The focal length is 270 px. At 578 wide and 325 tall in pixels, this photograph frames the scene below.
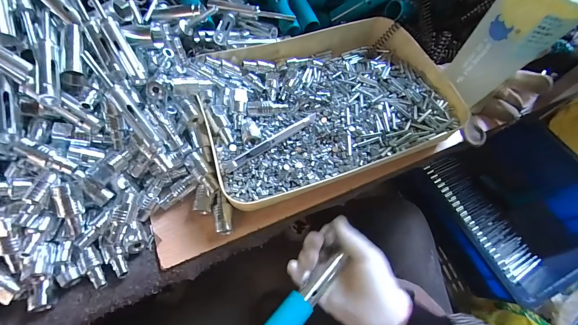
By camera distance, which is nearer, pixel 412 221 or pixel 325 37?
pixel 325 37

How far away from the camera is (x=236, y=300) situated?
0.77 metres

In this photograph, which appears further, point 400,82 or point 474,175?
point 474,175

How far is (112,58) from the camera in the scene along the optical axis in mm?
294

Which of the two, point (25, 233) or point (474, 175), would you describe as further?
point (474, 175)

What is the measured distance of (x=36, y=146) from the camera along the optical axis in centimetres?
25.2

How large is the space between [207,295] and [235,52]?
67.7 centimetres

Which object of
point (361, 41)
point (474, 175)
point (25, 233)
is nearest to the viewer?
point (25, 233)

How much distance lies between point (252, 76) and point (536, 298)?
590mm

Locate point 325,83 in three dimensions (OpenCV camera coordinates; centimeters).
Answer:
(5.4, -11.9, 40.3)

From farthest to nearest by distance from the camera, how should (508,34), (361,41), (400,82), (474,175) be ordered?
1. (474,175)
2. (361,41)
3. (400,82)
4. (508,34)

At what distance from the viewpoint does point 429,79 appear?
386 mm

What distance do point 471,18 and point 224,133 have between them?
1.245ft

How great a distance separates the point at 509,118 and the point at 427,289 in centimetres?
28.4

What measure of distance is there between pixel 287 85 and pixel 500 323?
0.61 m

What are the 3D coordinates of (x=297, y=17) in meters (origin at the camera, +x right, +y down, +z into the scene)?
(0.014, -0.230, 0.426)

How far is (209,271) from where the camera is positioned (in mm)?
767

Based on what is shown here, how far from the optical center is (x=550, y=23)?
25.4 centimetres

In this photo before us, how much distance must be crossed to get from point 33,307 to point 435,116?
19.14 inches

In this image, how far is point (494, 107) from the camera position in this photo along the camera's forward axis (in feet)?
1.31

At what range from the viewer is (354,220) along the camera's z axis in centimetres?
51.7

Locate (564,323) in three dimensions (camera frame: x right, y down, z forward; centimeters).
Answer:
(66.4, 38.7, 64.9)

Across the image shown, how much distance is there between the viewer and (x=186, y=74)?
13.17 inches
